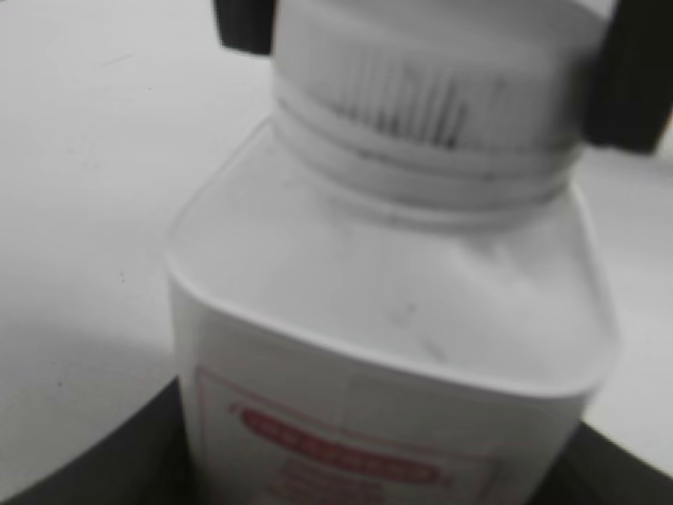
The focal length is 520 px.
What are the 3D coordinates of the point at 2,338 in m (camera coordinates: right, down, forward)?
(-0.099, 0.030, 0.155)

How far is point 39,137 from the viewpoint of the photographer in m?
0.255

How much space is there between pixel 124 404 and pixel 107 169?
0.131 meters

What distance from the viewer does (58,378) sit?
0.147 meters

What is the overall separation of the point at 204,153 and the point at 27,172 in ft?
0.256

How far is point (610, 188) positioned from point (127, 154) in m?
0.246

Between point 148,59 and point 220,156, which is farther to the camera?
point 148,59

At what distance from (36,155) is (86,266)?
0.089m

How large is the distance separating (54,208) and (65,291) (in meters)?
0.052

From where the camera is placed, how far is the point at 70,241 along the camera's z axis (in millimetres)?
195

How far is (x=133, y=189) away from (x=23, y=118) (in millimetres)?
90

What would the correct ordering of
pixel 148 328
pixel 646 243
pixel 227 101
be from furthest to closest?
1. pixel 227 101
2. pixel 646 243
3. pixel 148 328

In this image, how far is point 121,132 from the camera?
0.270 meters

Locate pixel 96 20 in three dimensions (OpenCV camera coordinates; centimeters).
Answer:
(-18.4, -16.4, 40.0)

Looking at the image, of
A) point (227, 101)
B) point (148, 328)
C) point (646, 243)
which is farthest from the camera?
point (227, 101)

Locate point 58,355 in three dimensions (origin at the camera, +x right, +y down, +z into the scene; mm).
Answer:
(-82, 35, 154)

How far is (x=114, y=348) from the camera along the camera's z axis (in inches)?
6.24

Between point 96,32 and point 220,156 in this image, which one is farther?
point 96,32

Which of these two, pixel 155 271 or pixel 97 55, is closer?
pixel 155 271

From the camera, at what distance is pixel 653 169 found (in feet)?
0.966

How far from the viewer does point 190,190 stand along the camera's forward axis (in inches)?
9.24

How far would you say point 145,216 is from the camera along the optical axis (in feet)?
0.705

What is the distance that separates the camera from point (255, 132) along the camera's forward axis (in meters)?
0.287
